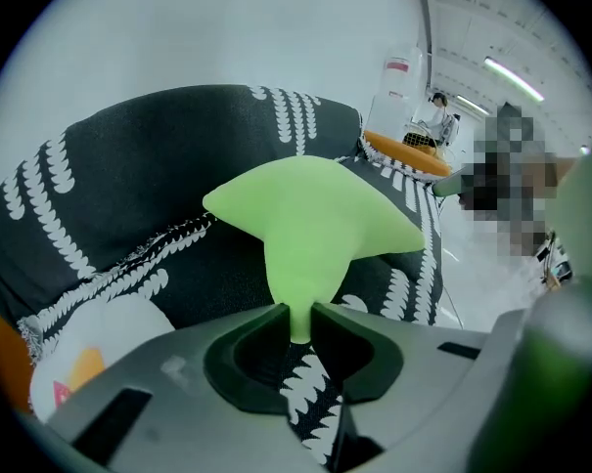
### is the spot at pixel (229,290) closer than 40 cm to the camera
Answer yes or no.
Yes

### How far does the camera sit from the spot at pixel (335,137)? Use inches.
22.5 in

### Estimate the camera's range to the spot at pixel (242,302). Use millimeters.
188 mm

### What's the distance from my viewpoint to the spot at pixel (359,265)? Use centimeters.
26.6 cm

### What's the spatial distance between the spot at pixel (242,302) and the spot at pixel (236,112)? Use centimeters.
39.0 cm

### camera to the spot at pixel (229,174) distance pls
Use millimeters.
319 mm

